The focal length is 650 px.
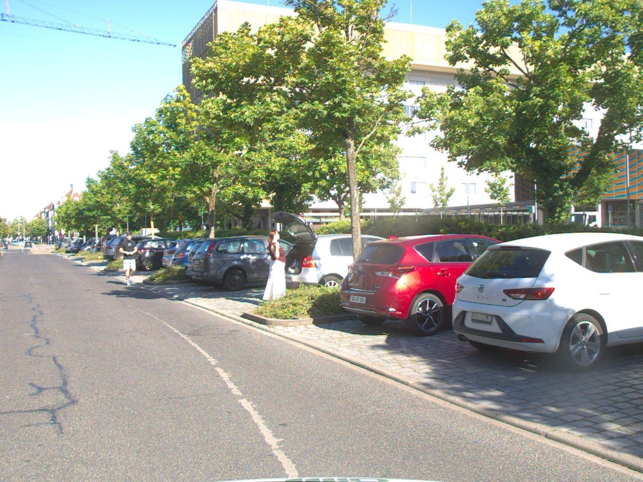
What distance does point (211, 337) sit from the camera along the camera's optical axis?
10652 mm

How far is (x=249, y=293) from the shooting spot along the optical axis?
18.4 m

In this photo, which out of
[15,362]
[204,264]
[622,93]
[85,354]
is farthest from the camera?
[622,93]

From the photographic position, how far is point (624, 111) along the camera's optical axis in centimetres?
1891

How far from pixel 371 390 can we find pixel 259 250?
41.4ft

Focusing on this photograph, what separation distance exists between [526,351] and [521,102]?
1535 cm

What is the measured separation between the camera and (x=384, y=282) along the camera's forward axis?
992cm

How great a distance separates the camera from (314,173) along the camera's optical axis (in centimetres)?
3572

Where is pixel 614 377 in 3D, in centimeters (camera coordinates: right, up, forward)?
(312, -139, 702)

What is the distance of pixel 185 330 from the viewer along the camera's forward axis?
11306 mm

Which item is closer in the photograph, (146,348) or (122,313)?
(146,348)

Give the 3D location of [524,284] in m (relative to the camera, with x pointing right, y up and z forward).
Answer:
(2.25, -0.46, 7.28)

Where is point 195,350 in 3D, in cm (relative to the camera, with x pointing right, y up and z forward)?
(-179, -149, 916)

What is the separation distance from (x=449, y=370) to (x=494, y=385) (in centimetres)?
76

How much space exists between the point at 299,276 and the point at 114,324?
417 cm

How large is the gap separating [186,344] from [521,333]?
5.04 m

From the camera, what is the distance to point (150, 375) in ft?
24.6

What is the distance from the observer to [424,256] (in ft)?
32.9

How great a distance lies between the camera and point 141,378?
7.37 meters

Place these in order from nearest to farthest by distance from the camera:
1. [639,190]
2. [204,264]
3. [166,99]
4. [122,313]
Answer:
[122,313] → [204,264] → [166,99] → [639,190]

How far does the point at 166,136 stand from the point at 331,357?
16.5 m

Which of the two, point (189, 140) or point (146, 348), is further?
point (189, 140)

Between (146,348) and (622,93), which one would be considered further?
(622,93)
